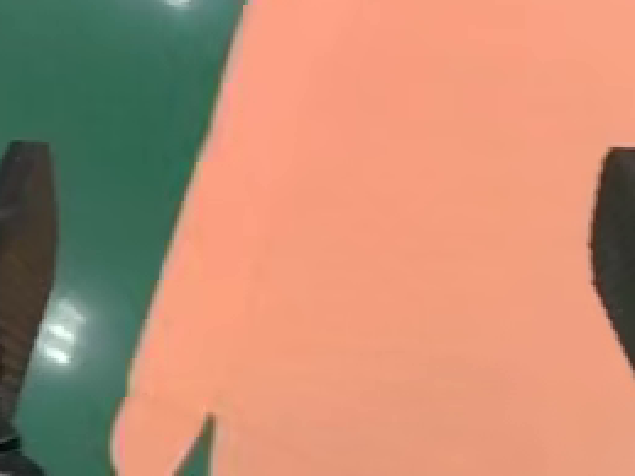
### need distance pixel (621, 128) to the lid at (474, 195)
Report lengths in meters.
The distance is about 0.06 meters.

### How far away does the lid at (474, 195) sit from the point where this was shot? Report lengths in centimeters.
The camera is 42 centimeters from the lid at (474, 195).

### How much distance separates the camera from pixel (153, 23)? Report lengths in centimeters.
Estimated at 58 centimeters.

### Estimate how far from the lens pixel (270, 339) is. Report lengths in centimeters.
The camera is 47 centimeters from pixel (270, 339).

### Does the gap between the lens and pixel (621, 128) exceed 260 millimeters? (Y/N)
Y.

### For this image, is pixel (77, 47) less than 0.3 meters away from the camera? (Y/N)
N.

